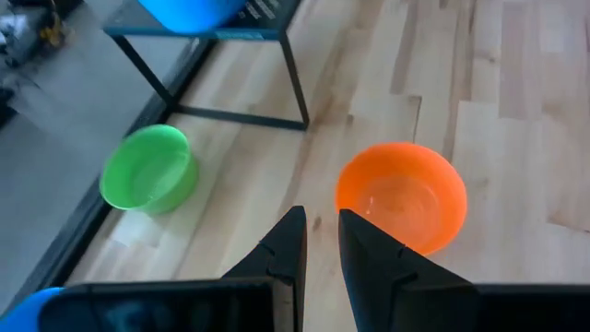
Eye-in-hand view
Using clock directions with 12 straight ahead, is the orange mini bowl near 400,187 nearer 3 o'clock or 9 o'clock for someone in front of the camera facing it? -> 9 o'clock
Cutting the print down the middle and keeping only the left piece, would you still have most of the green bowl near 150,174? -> yes
